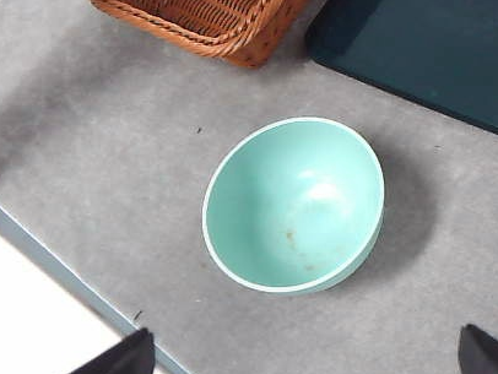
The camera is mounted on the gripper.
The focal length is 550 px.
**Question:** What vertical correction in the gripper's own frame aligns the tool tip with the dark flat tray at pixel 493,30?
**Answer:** up by 4.9 cm

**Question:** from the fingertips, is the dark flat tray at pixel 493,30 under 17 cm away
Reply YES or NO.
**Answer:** NO

